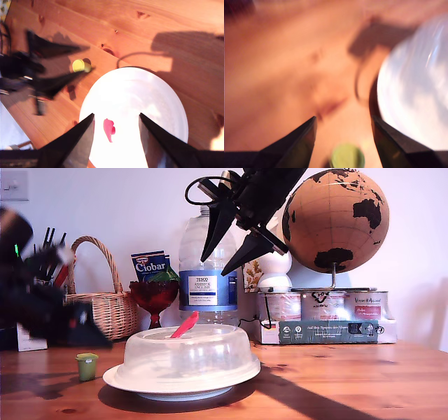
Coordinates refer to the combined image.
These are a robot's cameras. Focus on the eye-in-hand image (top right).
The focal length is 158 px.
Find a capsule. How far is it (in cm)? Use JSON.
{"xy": [347, 157], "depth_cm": 13.1}
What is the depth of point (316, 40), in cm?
26.2
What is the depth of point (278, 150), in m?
0.081
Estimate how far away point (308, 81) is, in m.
0.214
